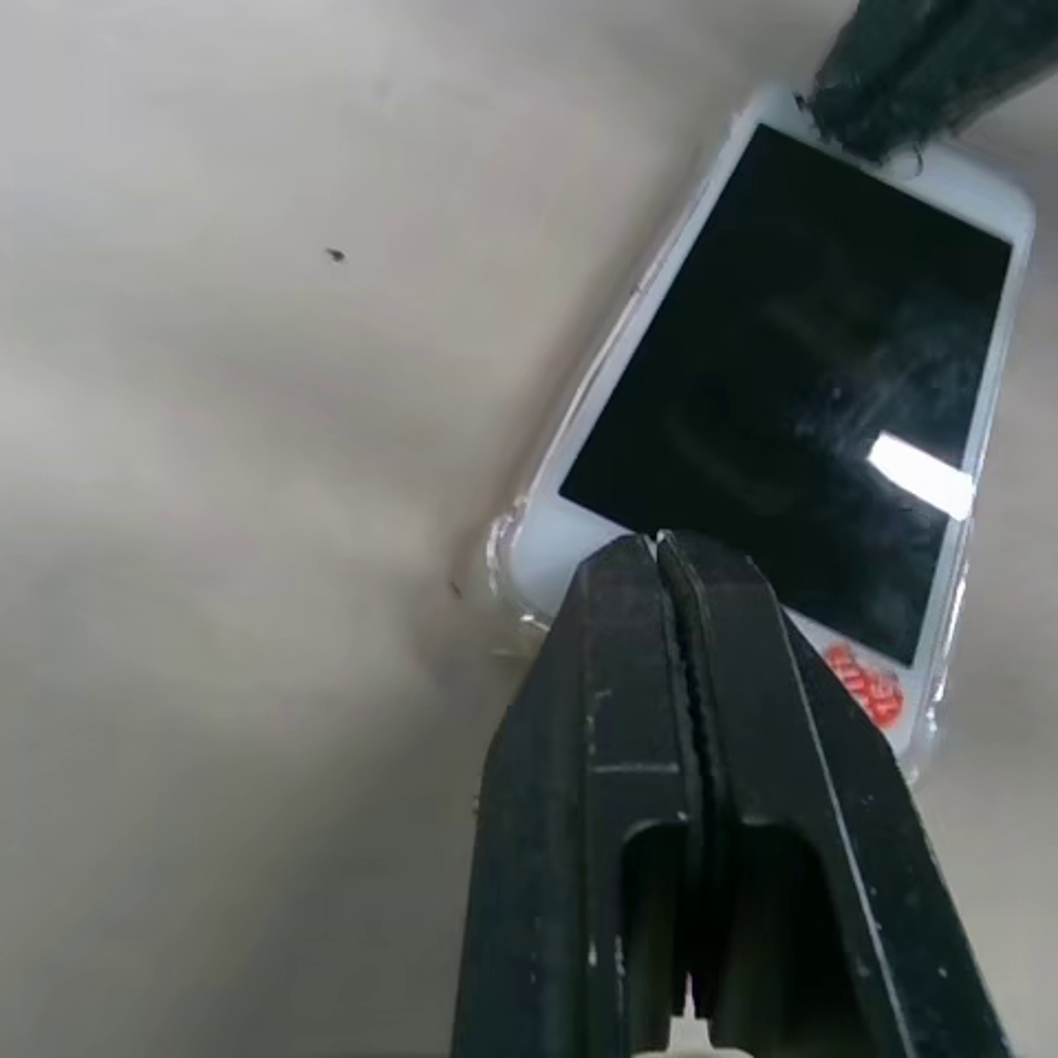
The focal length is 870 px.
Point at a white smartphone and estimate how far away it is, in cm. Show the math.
Location: (785, 397)
Edge pixels: (609, 334), (979, 472)
Apparent span = √((979 - 609)² + (472 - 334)²) = 395 px
Real span ≈ 5.9 cm
Distance from the camera = focal length · real span / apparent span = 870 · 5.9 / 395 = 13.0 cm
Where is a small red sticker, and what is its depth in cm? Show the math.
Location: (889, 699)
Edge pixels: (838, 644), (898, 714)
Apparent span = √((898 - 838)² + (714 - 644)²) = 92 px
Real span ≈ 1.1 cm
Distance from the camera = focal length · real span / apparent span = 870 · 1.1 / 92 = 10.4 cm
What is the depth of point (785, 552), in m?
0.111
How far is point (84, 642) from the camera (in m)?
0.095
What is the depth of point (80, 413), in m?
0.105
